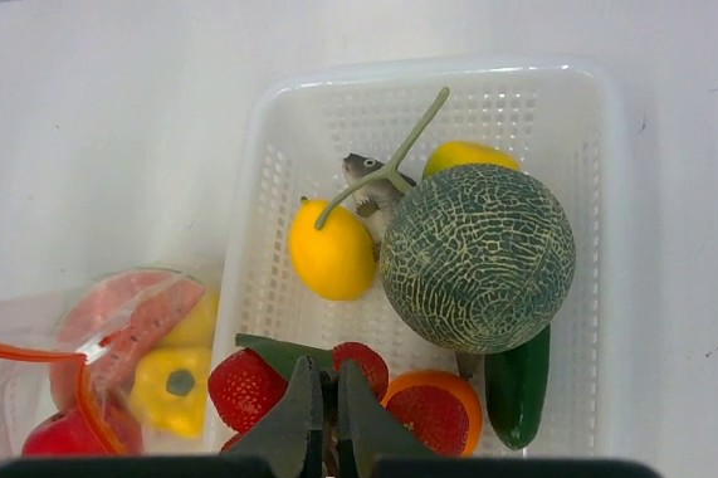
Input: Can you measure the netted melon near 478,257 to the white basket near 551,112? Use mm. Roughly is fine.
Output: 175 mm
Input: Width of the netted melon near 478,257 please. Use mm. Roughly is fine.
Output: 107 mm
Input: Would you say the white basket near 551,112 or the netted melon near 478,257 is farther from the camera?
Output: the white basket
